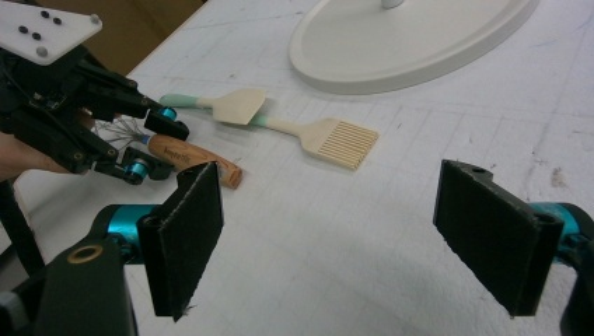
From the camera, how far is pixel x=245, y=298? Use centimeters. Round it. 16 centimeters
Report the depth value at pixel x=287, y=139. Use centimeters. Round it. 23 centimeters
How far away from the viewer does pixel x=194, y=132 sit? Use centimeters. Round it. 31 centimeters
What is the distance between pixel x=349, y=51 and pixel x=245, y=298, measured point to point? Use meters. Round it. 0.20 meters
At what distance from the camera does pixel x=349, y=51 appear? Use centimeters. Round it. 25 centimeters
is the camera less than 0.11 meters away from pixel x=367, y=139 no
